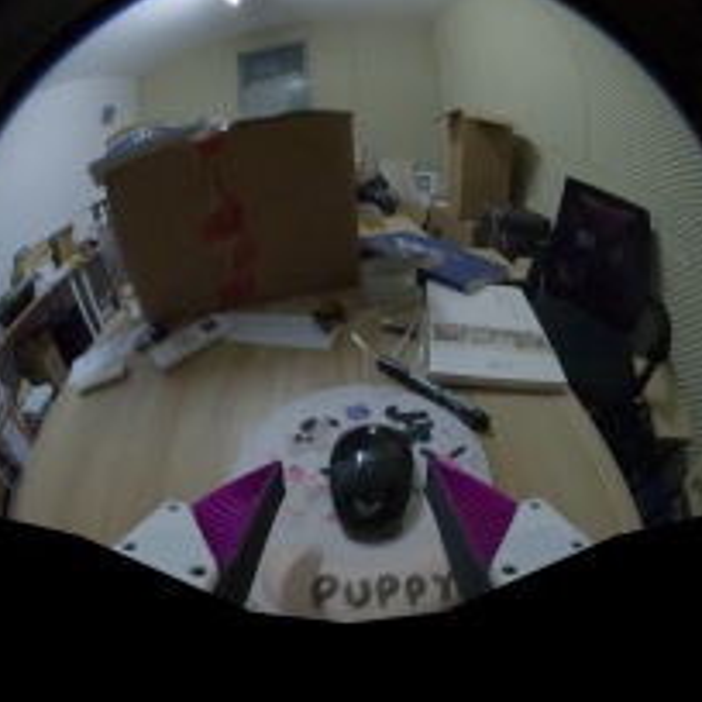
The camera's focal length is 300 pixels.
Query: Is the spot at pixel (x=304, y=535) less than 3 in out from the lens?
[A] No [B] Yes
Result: [A] No
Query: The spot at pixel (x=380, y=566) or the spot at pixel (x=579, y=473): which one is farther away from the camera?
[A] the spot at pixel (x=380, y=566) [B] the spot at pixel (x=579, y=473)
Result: [B] the spot at pixel (x=579, y=473)
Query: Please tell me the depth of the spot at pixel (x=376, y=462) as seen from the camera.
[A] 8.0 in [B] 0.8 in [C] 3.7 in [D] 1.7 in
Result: [A] 8.0 in
